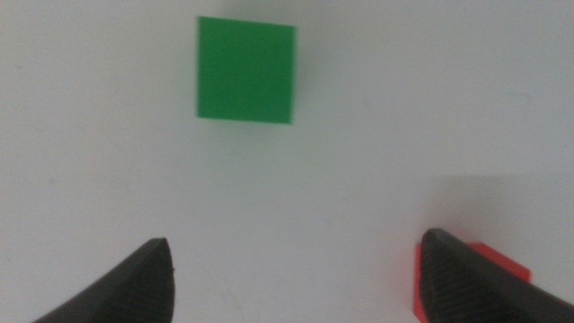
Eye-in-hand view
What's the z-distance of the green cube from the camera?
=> 207 millimeters.
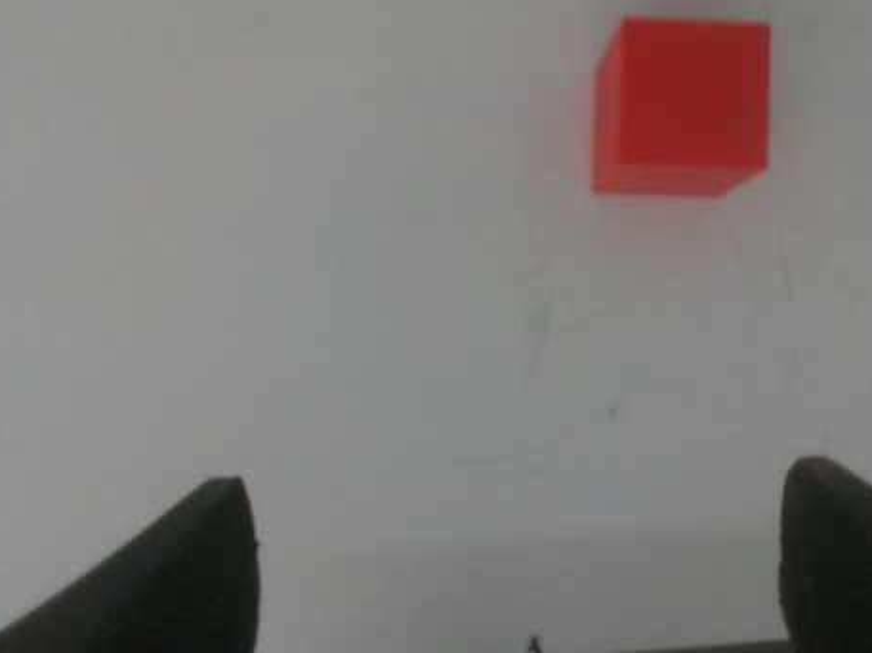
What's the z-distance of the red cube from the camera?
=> 274 millimeters.
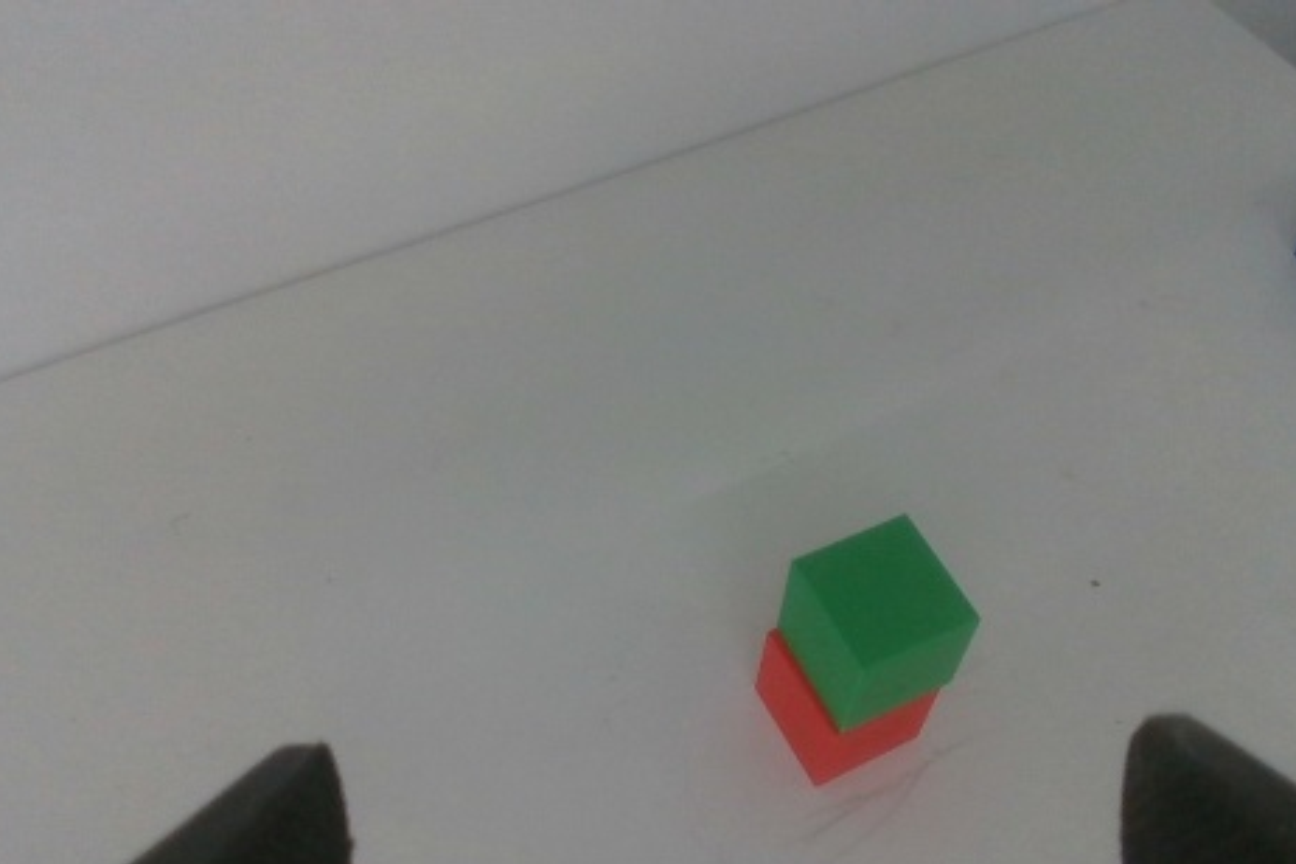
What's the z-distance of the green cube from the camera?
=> 437 millimeters.
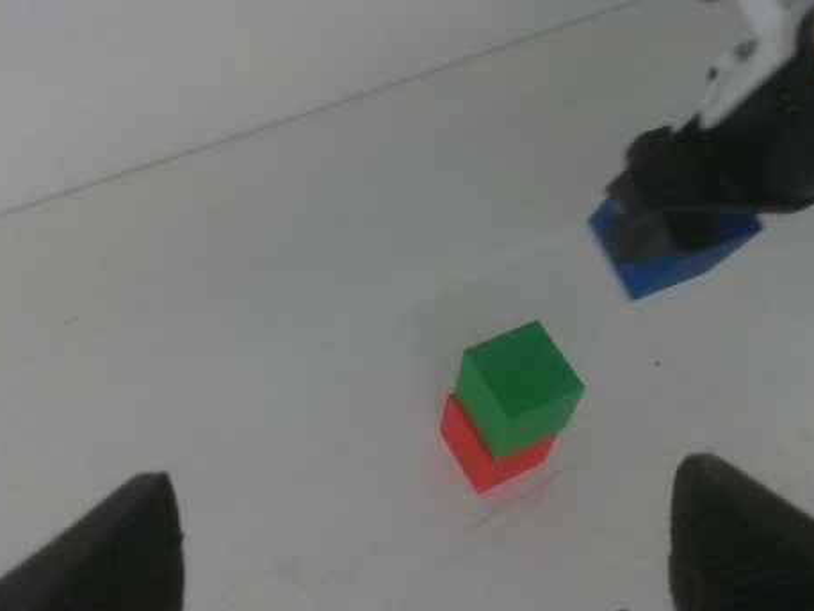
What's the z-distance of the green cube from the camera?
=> 432 millimeters.
